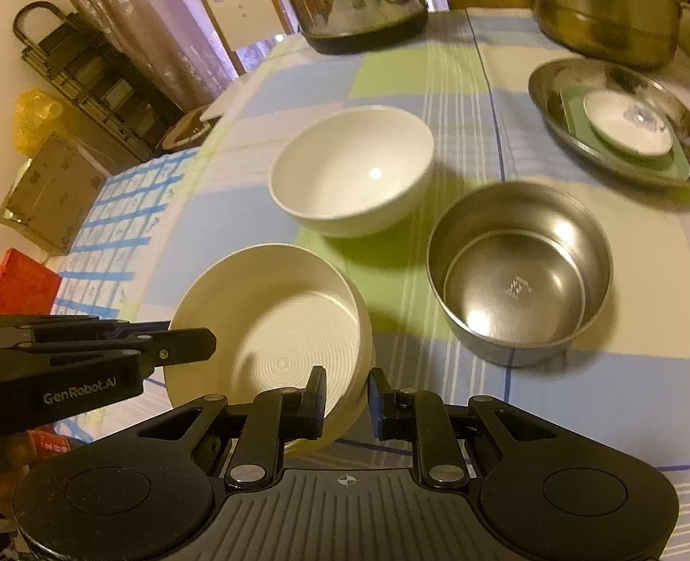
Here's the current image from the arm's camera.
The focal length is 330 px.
What depth would a depth sensor at the camera report for pixel 415,112 in m?

It's about 0.331 meters away.

Estimate the camera's range to pixel 488,327. (in m)

Pixel 488,327 sits about 0.202 meters away.

Find the distance between pixel 533,193 and the camera. (in m)

Roughly 0.192 meters from the viewpoint.

